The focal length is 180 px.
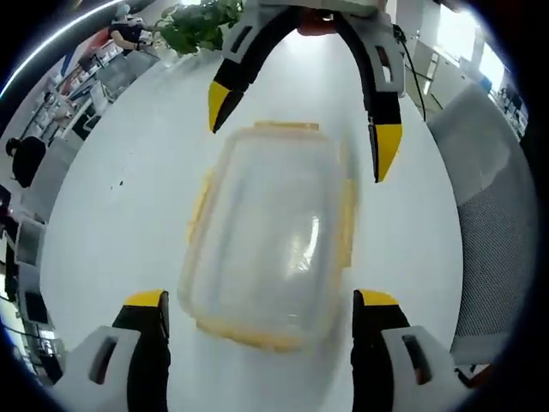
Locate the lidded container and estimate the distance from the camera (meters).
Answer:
(270, 232), 0.191 meters

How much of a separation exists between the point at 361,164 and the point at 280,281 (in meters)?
0.17

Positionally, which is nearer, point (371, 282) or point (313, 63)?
point (371, 282)

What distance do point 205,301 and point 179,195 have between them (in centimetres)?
14.3

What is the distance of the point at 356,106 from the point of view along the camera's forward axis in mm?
262

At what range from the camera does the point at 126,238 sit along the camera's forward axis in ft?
0.71

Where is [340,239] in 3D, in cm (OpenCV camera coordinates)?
(7.4, 3.2, 17.8)

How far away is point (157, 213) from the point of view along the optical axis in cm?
22.3

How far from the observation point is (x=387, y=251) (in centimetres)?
16.3

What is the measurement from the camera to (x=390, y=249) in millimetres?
163

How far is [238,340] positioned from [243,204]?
15.1cm

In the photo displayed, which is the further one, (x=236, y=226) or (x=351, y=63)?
(x=351, y=63)

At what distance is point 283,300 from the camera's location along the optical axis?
0.16 m

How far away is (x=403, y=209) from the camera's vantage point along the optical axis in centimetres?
17.8

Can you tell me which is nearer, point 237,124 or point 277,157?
point 277,157

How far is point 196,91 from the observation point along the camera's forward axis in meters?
0.36

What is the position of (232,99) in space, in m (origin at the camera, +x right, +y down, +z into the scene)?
(-0.031, -0.093, 0.134)

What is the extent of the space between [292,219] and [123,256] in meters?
0.26
